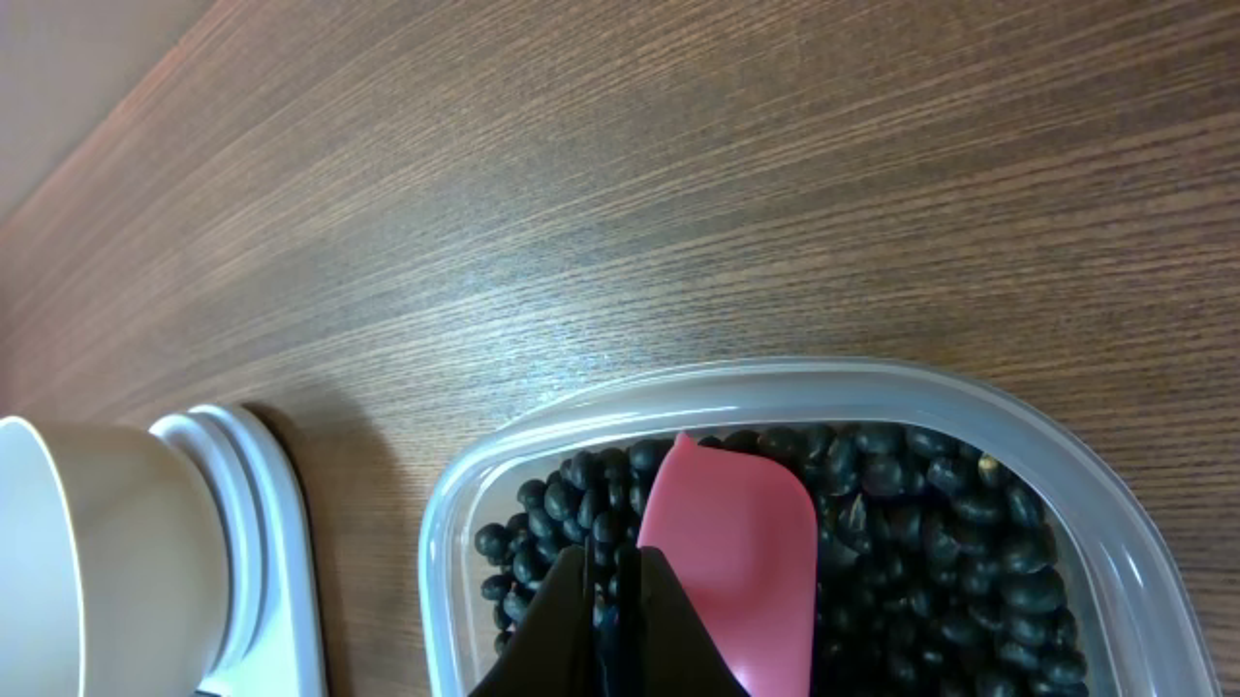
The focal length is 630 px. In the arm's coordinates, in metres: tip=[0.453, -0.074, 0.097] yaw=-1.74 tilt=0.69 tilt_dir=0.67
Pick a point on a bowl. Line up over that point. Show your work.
Bowl: pixel (712, 397)
Where the gripper would land: (806, 469)
Gap right in the picture ≈ -0.001 m
Gap up in the picture ≈ 0.025 m
Picture right, in the arm's axes = (cos(yaw), sin(yaw)) = (cos(-1.74), sin(-1.74)) = (-0.168, -0.986)
Picture up, in the arm's axes = (-sin(yaw), cos(yaw)) = (0.986, -0.168)
Move = gap right × picture right + gap up × picture up = -0.001 × (-0.168, -0.986) + 0.025 × (0.986, -0.168) = (0.025, -0.003) m
Goal = tip + move = (0.453, -0.074) + (0.025, -0.003) = (0.478, -0.077) m
Length of the move = √(0.025² + (-0.003)²) = 0.025 m
Lined up before the move (within 0.02 m)? 0.025 ≥ 0.02, so no
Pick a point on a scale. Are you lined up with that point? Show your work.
Scale: pixel (268, 665)
Where the gripper would land: (806, 469)
Gap right in the picture ≈ -0.265 m
Gap up in the picture ≈ -0.125 m
Picture right, in the arm's axes = (cos(yaw), sin(yaw)) = (cos(-1.74), sin(-1.74)) = (-0.168, -0.986)
Picture up, in the arm's axes = (-sin(yaw), cos(yaw)) = (0.986, -0.168)
Move = gap right × picture right + gap up × picture up = -0.265 × (-0.168, -0.986) + (-0.125) × (0.986, -0.168) = (-0.079, 0.282) m
Goal = tip + move = (0.453, -0.074) + (-0.079, 0.282) = (0.374, 0.208) m
Length of the move = √((-0.079)² + 0.282²) = 0.293 m
Lined up (within 0.02 m)? 0.293 ≥ 0.02, so no
